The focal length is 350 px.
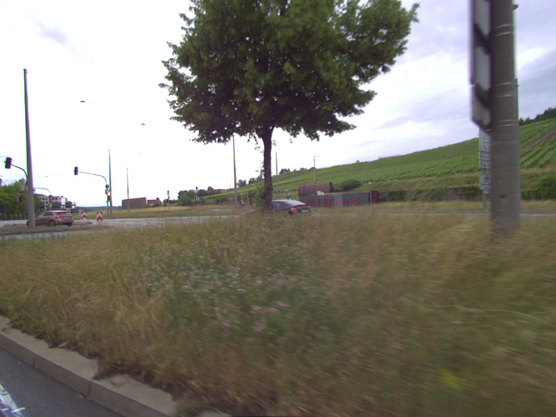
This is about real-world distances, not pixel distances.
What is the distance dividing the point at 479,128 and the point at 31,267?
2465cm

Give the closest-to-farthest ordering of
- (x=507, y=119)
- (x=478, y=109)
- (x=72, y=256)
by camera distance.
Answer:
(x=478, y=109)
(x=507, y=119)
(x=72, y=256)

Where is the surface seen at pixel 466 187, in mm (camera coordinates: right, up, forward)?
(28206, 3107, 52915)

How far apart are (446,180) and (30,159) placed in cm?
5743

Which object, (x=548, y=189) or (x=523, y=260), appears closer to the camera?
(x=523, y=260)

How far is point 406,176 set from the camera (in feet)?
253

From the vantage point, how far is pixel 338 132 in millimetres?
9816

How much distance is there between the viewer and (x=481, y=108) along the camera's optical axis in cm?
526

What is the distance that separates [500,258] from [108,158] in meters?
65.9

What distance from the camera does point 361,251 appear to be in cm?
500

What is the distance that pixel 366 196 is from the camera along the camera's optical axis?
62819 mm

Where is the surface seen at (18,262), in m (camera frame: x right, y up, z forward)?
(-5.79, -1.17, 7.53)

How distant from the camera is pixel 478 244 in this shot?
13.2ft

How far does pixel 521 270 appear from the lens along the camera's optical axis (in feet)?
11.4

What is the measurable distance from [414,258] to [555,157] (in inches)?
3478

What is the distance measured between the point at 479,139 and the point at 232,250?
2199 cm

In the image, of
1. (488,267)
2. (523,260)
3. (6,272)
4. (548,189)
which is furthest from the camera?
(548,189)

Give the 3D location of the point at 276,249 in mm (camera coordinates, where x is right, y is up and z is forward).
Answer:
(-23, -692, 6026)

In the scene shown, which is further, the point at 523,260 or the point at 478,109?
the point at 478,109

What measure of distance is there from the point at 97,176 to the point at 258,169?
144ft

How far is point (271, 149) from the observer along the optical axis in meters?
10.1

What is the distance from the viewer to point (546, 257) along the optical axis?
361 centimetres

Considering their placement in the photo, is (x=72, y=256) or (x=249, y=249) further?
(x=72, y=256)
